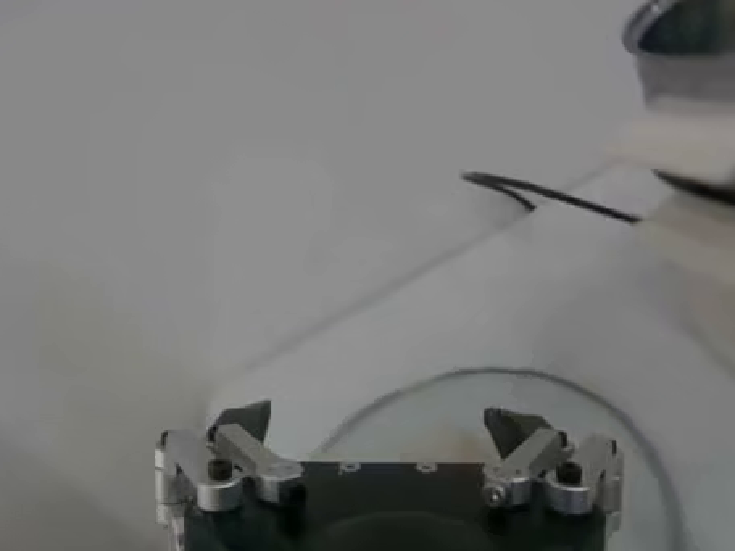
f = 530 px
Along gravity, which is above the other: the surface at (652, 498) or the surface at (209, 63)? The surface at (209, 63)
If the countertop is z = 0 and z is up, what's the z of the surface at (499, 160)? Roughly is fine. Approx. 0.08 metres
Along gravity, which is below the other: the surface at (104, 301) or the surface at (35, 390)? The surface at (35, 390)
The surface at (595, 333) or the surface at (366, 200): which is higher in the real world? The surface at (366, 200)
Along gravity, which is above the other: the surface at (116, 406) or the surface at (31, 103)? The surface at (31, 103)
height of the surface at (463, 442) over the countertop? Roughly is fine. Approx. 0.05 metres
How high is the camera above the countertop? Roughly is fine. Approx. 0.29 metres
